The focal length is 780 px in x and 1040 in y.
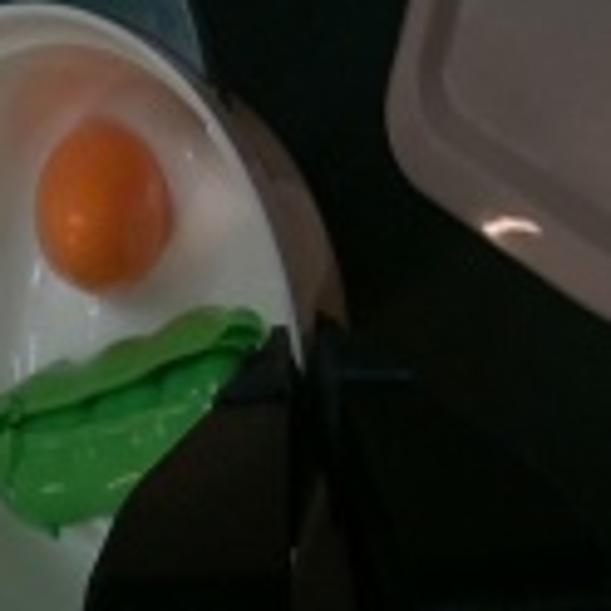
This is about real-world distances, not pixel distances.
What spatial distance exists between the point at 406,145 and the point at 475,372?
2.17 inches

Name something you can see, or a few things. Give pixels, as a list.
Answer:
- pot (2,258)

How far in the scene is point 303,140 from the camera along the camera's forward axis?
0.237m

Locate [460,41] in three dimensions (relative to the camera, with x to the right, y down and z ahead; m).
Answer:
(0.042, -0.054, 0.210)

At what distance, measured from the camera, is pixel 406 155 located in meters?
0.215

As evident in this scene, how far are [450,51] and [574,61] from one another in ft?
0.104

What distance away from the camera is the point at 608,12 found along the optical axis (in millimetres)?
195

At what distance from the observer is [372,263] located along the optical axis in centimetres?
23.6

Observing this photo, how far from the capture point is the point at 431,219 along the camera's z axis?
227mm

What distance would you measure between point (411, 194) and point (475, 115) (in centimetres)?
2.7

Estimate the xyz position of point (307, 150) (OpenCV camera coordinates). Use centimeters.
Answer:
(0.1, -3.6, 23.7)

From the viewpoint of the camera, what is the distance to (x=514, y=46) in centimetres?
20.5

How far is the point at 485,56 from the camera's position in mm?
208

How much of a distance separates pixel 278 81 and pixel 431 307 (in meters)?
0.070

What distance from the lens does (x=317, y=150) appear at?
0.236 meters
